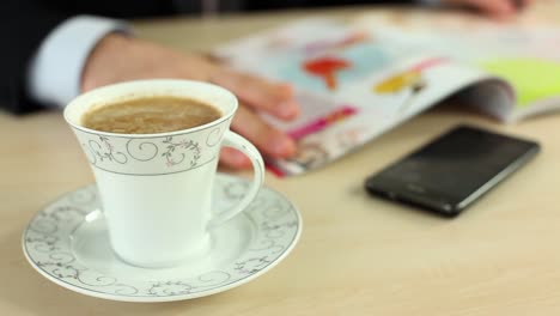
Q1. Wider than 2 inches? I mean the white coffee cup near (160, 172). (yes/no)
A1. yes

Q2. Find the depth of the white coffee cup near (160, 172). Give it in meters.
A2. roughly 0.555 meters

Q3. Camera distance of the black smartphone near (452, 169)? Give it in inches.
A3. roughly 26.0 inches

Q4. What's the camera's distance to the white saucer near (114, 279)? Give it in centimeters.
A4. roughly 55.3 centimeters

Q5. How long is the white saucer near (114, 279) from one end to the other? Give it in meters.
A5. roughly 0.143 meters

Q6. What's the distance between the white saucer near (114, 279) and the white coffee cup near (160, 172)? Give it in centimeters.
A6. roughly 5.9 centimeters

